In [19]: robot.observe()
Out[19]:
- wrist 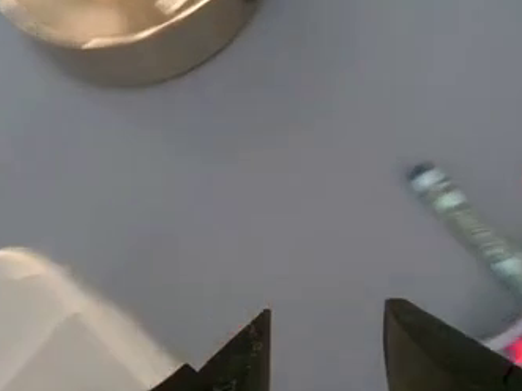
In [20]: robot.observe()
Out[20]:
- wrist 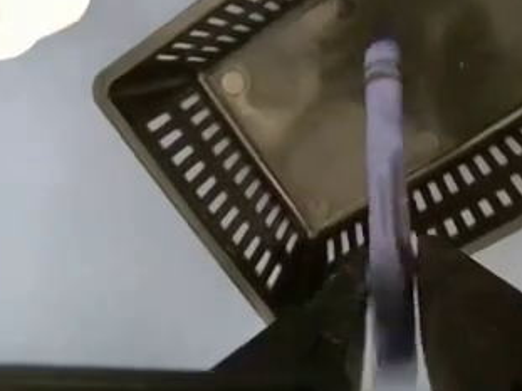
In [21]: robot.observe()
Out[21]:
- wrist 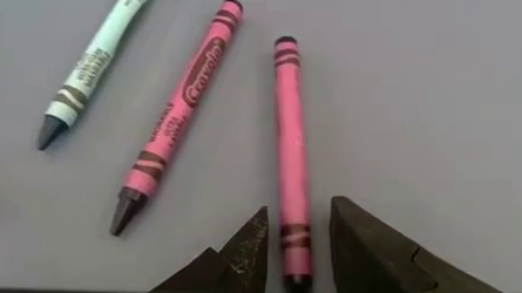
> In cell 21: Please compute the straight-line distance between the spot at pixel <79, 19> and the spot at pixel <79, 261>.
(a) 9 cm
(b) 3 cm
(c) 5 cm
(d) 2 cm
(a) 9 cm
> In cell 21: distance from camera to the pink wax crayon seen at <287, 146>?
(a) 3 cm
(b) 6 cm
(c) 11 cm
(c) 11 cm
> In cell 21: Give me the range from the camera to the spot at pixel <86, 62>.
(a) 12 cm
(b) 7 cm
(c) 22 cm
(a) 12 cm
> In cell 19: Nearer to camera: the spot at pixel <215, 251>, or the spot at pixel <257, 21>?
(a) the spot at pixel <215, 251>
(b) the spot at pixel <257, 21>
(a) the spot at pixel <215, 251>
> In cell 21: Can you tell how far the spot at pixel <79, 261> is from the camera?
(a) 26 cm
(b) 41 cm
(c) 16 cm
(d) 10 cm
(d) 10 cm
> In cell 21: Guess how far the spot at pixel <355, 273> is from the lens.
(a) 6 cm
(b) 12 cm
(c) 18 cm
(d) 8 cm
(d) 8 cm
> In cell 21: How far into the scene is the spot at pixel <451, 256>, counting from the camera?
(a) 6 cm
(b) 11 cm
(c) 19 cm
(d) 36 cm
(b) 11 cm
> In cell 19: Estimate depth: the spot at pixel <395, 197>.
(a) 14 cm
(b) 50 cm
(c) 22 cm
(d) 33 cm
(c) 22 cm
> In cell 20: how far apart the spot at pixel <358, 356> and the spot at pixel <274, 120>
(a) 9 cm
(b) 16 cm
(b) 16 cm
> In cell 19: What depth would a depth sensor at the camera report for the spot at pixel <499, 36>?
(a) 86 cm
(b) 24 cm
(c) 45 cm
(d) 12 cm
(b) 24 cm
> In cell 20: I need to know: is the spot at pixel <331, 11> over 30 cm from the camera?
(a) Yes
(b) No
(b) No
